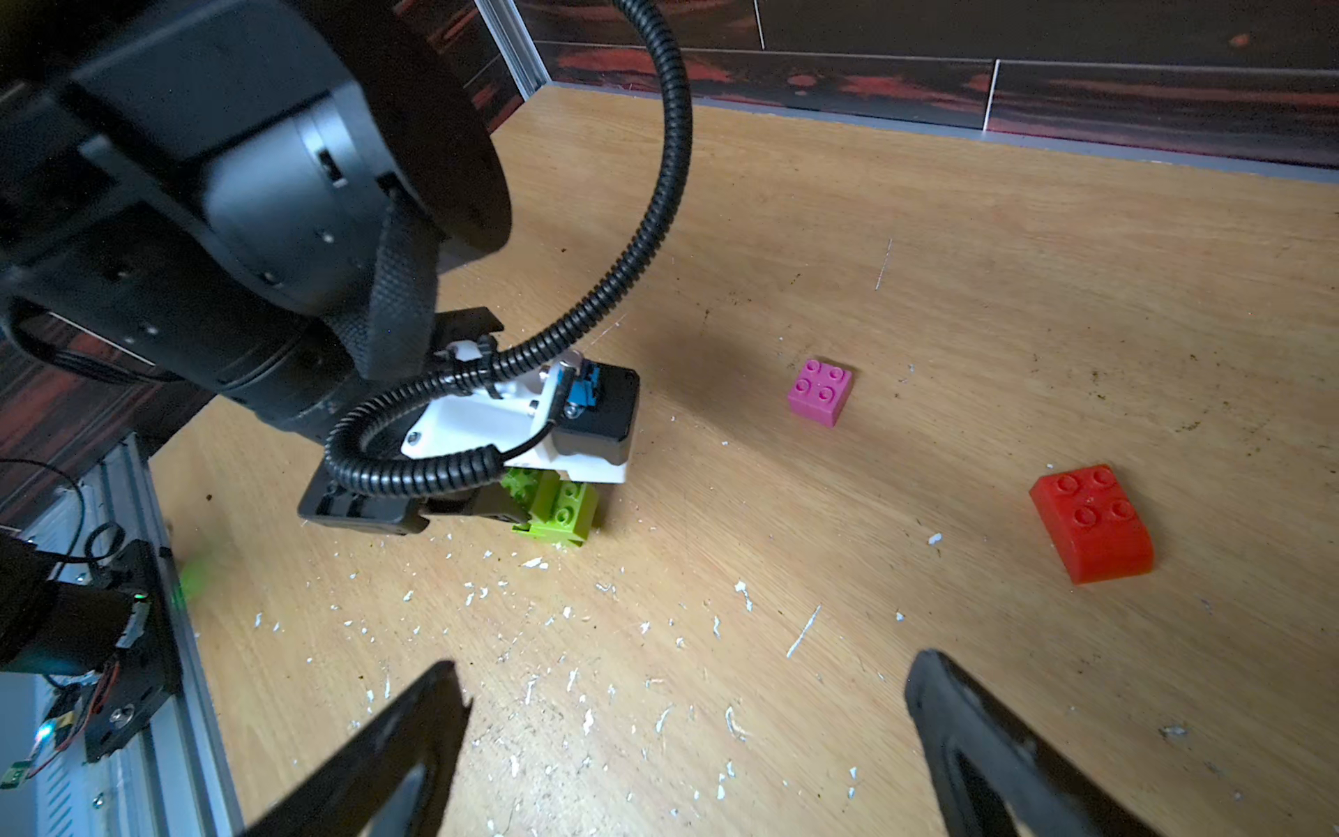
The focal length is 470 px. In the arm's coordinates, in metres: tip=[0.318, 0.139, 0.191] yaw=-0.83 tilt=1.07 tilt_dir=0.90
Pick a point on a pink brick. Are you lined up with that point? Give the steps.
Pink brick: at (819, 393)
Where the gripper would land if lowered straight down: (777, 720)
Gap right in the picture ≈ 0.049 m
Gap up in the picture ≈ 0.166 m
Picture right, in the arm's axes = (cos(yaw), sin(yaw)) = (cos(-0.83), sin(-0.83)) = (0.675, -0.738)
Picture up, in the arm's axes = (-sin(yaw), cos(yaw)) = (0.738, 0.675)
Move = gap right · picture right + gap up · picture up = 0.049 · (0.675, -0.738) + 0.166 · (0.738, 0.675) = (0.156, 0.076) m
Goal = tip + move = (0.318, 0.139) + (0.156, 0.076) = (0.474, 0.215) m
Length of the move = √(0.156² + 0.076²) = 0.174 m
Lined up (within 0.02 m)? 0.174 ≥ 0.02, so no
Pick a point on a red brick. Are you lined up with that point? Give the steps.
Red brick: at (1091, 522)
Where the gripper would land if lowered straight down: (777, 720)
Gap right in the picture ≈ 0.159 m
Gap up in the picture ≈ 0.073 m
Picture right, in the arm's axes = (cos(yaw), sin(yaw)) = (cos(-0.83), sin(-0.83)) = (0.675, -0.738)
Picture up, in the arm's axes = (-sin(yaw), cos(yaw)) = (0.738, 0.675)
Move = gap right · picture right + gap up · picture up = 0.159 · (0.675, -0.738) + 0.073 · (0.738, 0.675) = (0.161, -0.068) m
Goal = tip + move = (0.318, 0.139) + (0.161, -0.068) = (0.479, 0.071) m
Length of the move = √(0.161² + (-0.068)²) = 0.175 m
Lined up (within 0.02 m)? 0.175 ≥ 0.02, so no
